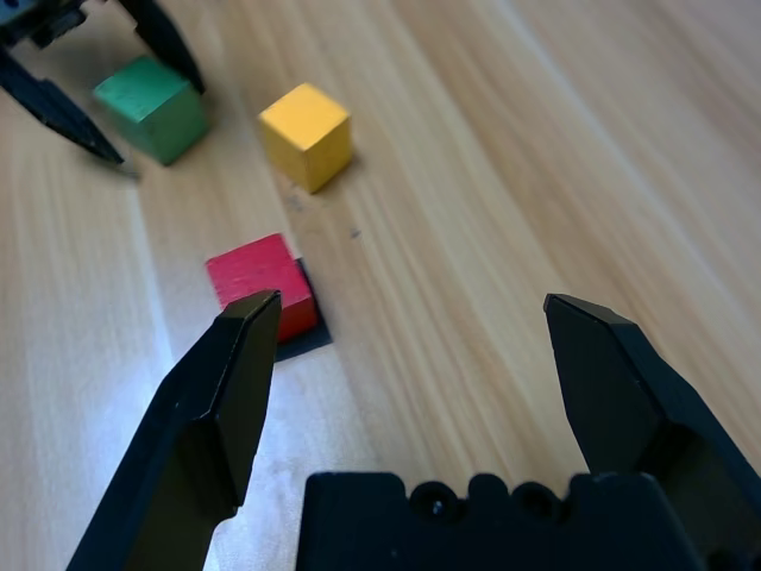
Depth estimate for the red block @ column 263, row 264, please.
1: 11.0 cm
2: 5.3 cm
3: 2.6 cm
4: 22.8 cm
4: 22.8 cm
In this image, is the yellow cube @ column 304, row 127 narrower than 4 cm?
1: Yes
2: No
2: No
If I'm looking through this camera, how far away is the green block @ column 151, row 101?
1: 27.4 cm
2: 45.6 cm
1: 27.4 cm
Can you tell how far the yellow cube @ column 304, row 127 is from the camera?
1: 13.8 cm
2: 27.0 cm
2: 27.0 cm
